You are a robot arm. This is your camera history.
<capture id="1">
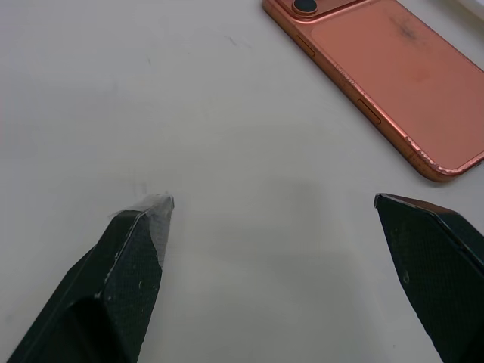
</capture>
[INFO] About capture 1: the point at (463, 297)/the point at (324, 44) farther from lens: The point at (324, 44).
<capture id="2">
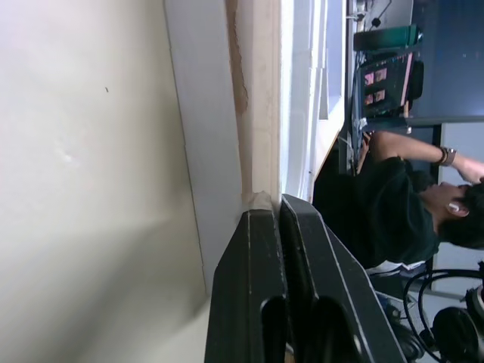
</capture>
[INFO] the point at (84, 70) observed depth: 7.5 cm.
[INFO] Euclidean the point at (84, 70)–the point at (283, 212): 6.4 cm.
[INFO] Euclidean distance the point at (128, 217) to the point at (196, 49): 5.6 cm.
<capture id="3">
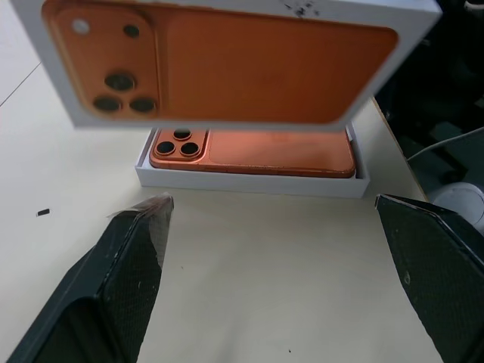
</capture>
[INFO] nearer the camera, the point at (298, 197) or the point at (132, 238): The point at (132, 238).
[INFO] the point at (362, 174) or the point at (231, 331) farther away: The point at (362, 174).
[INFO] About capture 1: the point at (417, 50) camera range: 18.3 cm.
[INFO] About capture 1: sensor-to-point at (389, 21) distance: 19.3 cm.
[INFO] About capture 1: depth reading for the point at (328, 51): 17.6 cm.
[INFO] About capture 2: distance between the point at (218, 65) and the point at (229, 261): 6.0 cm.
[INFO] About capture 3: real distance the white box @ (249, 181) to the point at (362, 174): 8.7 cm.
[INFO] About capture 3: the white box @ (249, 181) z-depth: 22.7 cm.
